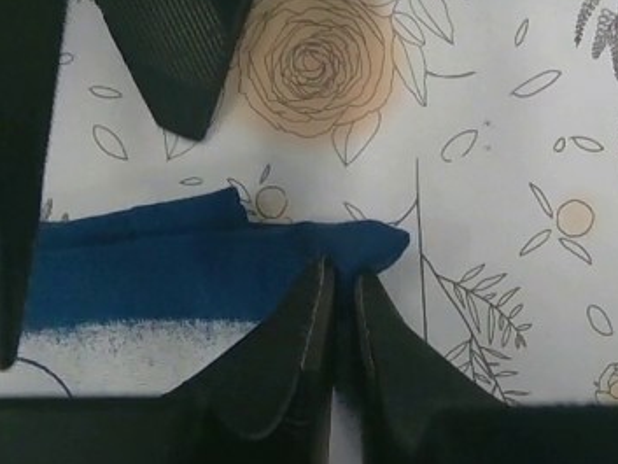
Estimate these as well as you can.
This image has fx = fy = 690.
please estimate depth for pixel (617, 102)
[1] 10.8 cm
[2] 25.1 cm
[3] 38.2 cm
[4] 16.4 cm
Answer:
4
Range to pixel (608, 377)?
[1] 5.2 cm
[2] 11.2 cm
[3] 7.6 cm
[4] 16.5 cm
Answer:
4
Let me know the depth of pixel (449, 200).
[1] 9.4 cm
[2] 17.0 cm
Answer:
2
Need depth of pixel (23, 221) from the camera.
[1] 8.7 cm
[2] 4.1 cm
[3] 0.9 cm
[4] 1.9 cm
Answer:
1
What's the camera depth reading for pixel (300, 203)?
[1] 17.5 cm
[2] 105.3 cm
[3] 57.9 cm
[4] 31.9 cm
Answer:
1
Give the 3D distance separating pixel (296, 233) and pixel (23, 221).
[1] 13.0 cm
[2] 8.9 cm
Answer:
2
